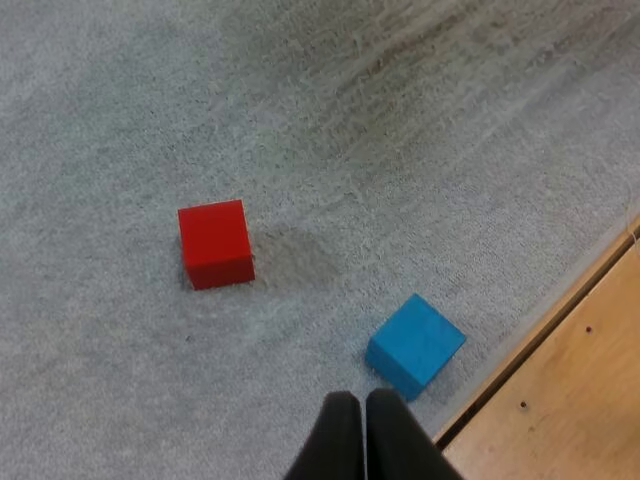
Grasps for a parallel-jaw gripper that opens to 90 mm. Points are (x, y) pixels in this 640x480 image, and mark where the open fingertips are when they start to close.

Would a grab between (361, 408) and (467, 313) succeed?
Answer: Yes

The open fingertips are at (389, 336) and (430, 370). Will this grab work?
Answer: No

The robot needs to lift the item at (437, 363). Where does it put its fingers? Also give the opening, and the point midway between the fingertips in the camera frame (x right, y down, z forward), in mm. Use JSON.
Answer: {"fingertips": [[372, 318], [449, 389]], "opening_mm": 62, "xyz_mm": [46, 62, 367]}

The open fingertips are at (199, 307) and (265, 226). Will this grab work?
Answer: Yes

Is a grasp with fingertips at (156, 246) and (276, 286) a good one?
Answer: Yes

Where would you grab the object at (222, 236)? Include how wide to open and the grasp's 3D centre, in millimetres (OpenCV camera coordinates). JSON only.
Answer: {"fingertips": [[171, 262], [266, 245]], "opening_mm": 61, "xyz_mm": [-73, 2, 392]}

